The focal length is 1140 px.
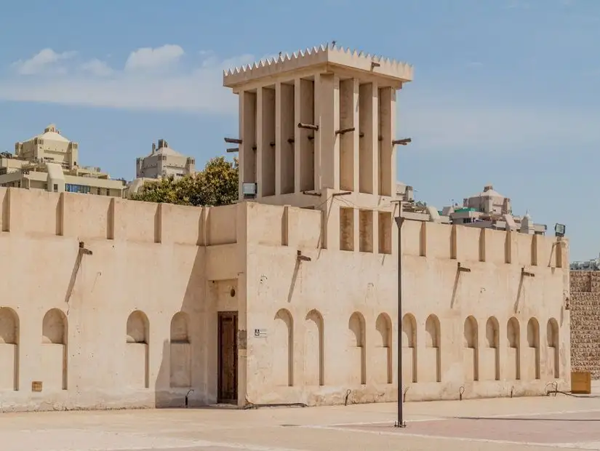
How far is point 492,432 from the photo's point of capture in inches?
963

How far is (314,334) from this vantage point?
109 ft

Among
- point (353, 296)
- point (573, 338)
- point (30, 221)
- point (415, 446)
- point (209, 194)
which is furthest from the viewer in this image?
point (209, 194)

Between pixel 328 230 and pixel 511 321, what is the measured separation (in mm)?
9846

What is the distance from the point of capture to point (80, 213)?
2953 cm

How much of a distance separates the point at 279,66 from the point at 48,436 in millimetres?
16595

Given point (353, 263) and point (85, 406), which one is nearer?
point (85, 406)

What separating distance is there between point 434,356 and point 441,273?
9.00 feet

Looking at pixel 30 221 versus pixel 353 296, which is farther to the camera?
pixel 353 296

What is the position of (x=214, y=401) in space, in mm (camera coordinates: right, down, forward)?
(-2422, 4958, 32062)

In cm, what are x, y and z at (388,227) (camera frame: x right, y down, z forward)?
(280, 6, 3588)

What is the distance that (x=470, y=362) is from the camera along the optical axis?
126 feet

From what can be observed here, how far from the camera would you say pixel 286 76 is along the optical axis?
34906mm

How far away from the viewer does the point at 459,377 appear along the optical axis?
3778 centimetres

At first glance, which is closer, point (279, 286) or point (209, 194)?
point (279, 286)

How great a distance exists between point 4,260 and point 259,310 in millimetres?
7246

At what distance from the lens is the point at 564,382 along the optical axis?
4203cm

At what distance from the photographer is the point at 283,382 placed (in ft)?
105

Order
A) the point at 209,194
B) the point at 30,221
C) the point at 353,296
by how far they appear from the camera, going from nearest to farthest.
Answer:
the point at 30,221, the point at 353,296, the point at 209,194

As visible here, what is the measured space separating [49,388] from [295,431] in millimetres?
7583

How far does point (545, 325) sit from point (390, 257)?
8839mm

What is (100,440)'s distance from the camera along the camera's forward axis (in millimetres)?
21000

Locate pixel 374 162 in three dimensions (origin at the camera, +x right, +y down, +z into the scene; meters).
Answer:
(2.31, -1.96, 35.44)
